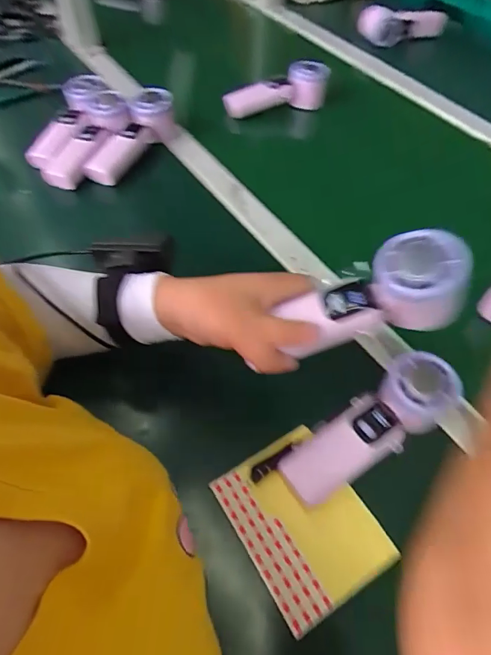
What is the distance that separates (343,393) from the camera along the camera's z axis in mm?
429

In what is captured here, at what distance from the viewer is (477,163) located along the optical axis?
2.279 ft

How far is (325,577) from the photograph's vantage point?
318 mm

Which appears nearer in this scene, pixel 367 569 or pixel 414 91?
pixel 367 569

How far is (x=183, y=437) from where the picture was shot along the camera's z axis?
450 mm

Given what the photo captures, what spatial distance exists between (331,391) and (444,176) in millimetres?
510

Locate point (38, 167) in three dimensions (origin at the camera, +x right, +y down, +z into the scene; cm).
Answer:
(-29.1, -22.6, 59.0)

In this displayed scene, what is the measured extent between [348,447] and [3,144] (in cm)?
64.9

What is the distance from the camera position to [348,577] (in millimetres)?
316

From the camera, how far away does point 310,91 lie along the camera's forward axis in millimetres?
693

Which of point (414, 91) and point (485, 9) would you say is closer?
point (414, 91)

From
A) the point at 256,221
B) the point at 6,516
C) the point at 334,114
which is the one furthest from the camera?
the point at 334,114

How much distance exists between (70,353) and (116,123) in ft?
1.219

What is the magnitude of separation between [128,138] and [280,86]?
0.279 meters

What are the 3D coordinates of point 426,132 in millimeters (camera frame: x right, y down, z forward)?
(291, -315, 676)

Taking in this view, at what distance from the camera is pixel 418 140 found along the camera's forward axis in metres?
0.690

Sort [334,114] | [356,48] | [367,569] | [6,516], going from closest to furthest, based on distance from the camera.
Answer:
[6,516], [367,569], [334,114], [356,48]

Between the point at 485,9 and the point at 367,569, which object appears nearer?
the point at 367,569

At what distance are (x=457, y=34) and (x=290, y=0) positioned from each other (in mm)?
391

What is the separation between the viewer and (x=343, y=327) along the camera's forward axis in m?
0.301

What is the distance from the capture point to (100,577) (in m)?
0.203

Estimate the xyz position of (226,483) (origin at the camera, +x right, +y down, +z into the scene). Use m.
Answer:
(-0.016, 0.131, 0.353)

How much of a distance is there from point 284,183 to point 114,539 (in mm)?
738
